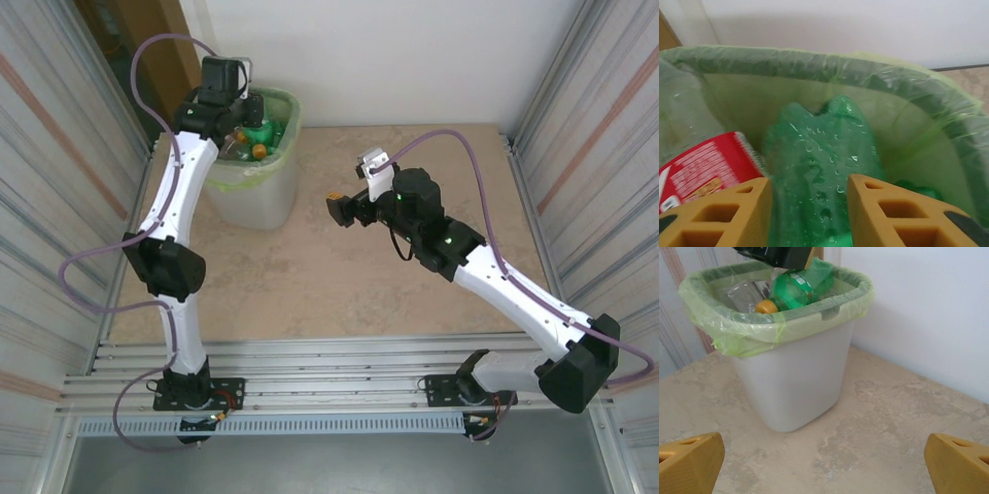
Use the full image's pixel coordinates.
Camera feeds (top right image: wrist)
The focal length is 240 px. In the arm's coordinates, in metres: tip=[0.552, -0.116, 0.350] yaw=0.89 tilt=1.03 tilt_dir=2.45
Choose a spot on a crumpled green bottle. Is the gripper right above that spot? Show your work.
Crumpled green bottle: pixel (820, 150)
Where the gripper would land: (806, 195)
Gap right in the picture ~ 0.007 m
Gap up in the picture ~ 0.023 m
Picture right, in the arm's axes = (cos(yaw), sin(yaw)) = (cos(0.89), sin(0.89)) = (0.629, 0.777)
Picture up, in the arm's axes = (-sin(yaw), cos(yaw)) = (-0.777, 0.629)
Move = gap right * picture right + gap up * picture up = 0.007 * (0.629, 0.777) + 0.023 * (-0.777, 0.629) = (-0.013, 0.020) m
Goal = tip + move = (0.552, -0.116) + (-0.013, 0.020) = (0.539, -0.096) m
Distance to move = sqrt((-0.013)**2 + 0.020**2) = 0.024 m
Lined up (within 0.02 m)? 0.024 >= 0.02, so no
